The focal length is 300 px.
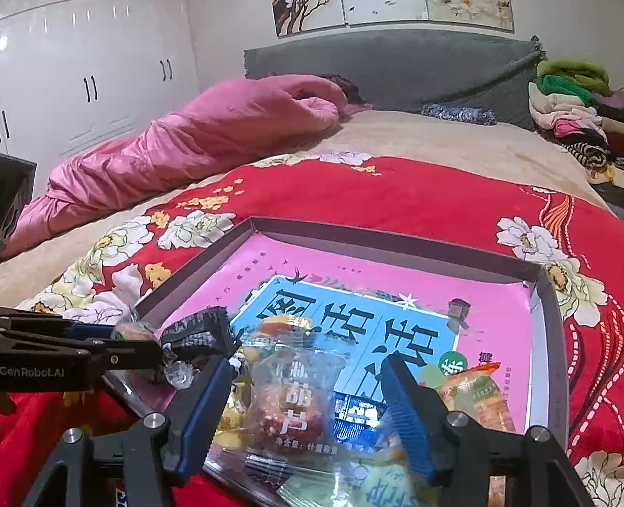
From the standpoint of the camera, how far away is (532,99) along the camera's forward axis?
1234 millimetres

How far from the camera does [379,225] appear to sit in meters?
0.345

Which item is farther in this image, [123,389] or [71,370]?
[123,389]

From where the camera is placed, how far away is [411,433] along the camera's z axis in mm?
75

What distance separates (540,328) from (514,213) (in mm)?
241

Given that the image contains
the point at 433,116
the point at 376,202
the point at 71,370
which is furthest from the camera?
the point at 433,116

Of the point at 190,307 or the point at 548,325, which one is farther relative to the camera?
the point at 190,307

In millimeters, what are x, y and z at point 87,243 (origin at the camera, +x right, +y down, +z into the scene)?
(-458, -33, 491)

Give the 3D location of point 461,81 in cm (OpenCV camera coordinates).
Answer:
(91.4, -107.9, 146.5)

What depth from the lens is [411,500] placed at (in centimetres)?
7.7

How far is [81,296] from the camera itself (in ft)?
1.006

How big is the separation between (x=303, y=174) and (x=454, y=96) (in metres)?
1.590

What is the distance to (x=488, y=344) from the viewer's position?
175 millimetres

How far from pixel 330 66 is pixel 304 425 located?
2.214 m

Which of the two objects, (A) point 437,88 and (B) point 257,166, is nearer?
(B) point 257,166

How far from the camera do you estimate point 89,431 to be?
139 mm

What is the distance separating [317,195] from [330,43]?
1951 millimetres

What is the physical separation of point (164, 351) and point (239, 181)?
0.405 meters

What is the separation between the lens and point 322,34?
6.176 feet

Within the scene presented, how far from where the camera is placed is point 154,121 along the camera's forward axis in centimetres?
68.0

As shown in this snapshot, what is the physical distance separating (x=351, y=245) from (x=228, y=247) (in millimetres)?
126

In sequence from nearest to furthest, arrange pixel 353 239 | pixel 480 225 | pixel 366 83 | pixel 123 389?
pixel 123 389, pixel 353 239, pixel 480 225, pixel 366 83

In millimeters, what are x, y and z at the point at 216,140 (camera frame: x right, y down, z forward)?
(-239, -292, 703)
